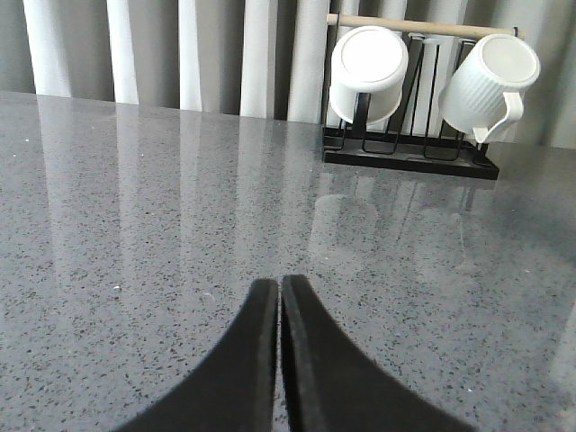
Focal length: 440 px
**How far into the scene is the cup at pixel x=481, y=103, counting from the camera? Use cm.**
51.6 cm

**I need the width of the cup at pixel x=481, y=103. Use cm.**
8.9 cm

